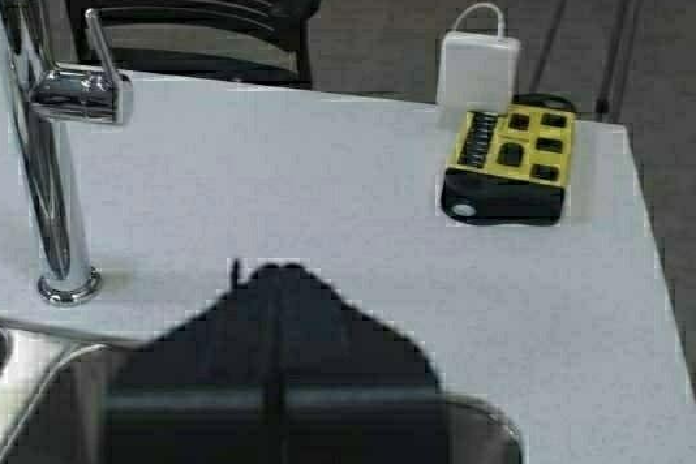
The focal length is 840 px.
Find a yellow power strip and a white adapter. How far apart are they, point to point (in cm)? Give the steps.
Yellow power strip: at (510, 164), depth ≈ 84.1 cm
White adapter: at (477, 69), depth ≈ 93.9 cm
Offset in the image plane ≈ 11.7 cm
Depth offset = 93.9 − 84.1 = 9.8 cm
Distance = √(offset in the image plane² + depth offset²) = √(11.7² + 9.8²) = 15.3 cm
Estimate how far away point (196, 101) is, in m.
1.012
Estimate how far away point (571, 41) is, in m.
3.269
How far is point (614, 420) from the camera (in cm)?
61.2
